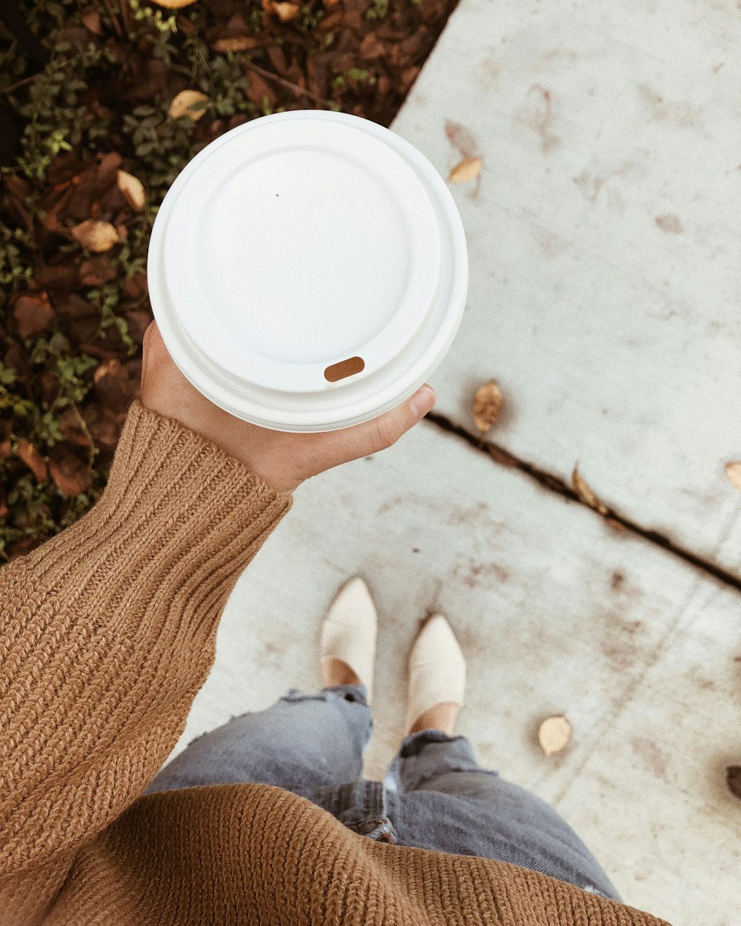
How wide is the white disposable coffee cup, for grasping purposes? Reply in plain English.
Answer: About 9.0cm.
Estimate the camera's range to the white disposable coffee cup. Reply in plain English.
Answer: About 22.1cm from the camera.
